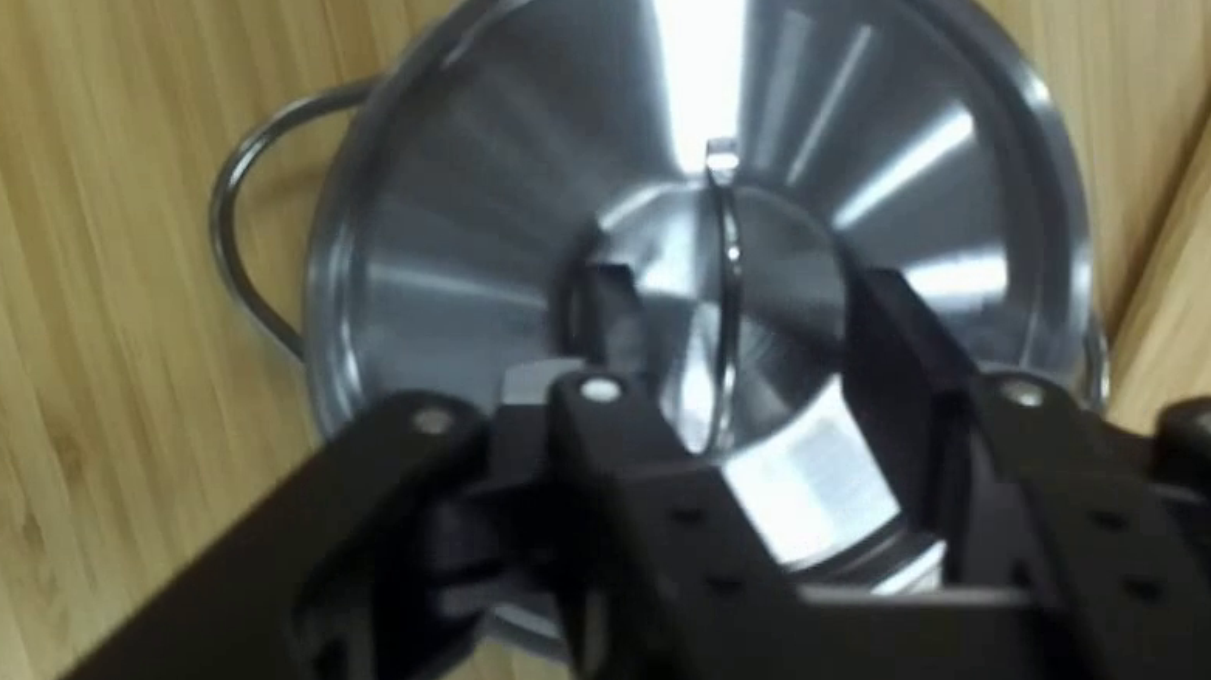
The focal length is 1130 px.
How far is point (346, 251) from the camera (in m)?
0.174
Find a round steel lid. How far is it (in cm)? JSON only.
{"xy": [716, 64], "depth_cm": 17.5}
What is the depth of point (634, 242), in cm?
18.0
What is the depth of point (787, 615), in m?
0.084
